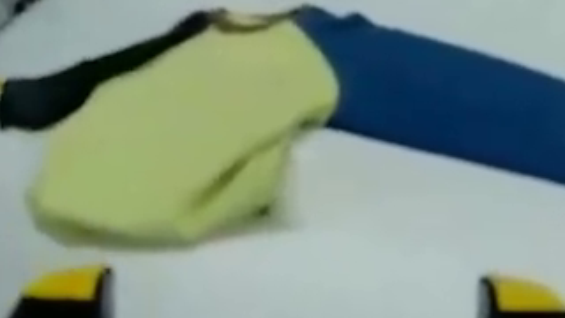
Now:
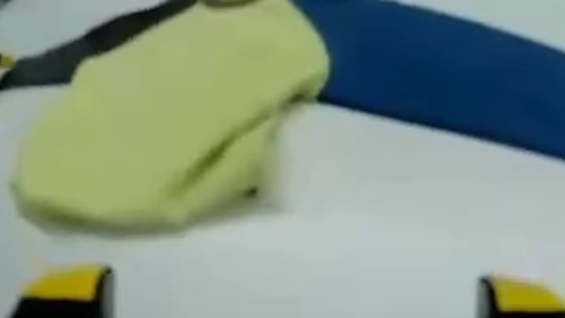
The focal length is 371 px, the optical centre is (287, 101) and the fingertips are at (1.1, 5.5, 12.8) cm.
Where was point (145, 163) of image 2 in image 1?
[160, 181]
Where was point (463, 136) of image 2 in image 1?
[466, 162]
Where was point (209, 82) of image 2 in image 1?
[222, 106]
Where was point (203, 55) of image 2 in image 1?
[216, 80]
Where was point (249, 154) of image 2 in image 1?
[261, 175]
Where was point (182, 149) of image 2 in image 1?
[197, 168]
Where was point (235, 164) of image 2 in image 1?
[247, 184]
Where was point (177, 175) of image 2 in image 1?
[192, 193]
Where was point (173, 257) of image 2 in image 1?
[185, 269]
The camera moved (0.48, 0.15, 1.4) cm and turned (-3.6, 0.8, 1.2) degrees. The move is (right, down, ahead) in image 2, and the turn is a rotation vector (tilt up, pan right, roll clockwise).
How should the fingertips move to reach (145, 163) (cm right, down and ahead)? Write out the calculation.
Match in image 1: (160, 181)
Lens distortion: too large to triangulate
Estimated depth ≈ 26.7 cm
Right of the camera ≈ -10.9 cm
Down from the camera ≈ 4.8 cm
From the fingertips = (right, down, depth) − fingertips = (-10.9, 4.8, 26.7) − (1.1, 5.5, 12.8) = (-12.0, -0.7, 13.9) cm
Is that point where the fingertips would close? no
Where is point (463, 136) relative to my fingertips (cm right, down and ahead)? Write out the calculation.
Match in image 1: (466, 162)
Lens distortion: too large to triangulate
Estimated depth ≈ 21.7 cm
Right of the camera ≈ 11.2 cm
Down from the camera ≈ 2.3 cm
From the fingertips = (right, down, depth) − fingertips = (11.2, 2.3, 21.7) − (1.1, 5.5, 12.8) = (10.1, -3.2, 8.9) cm
Is that point where the fingertips would close? no
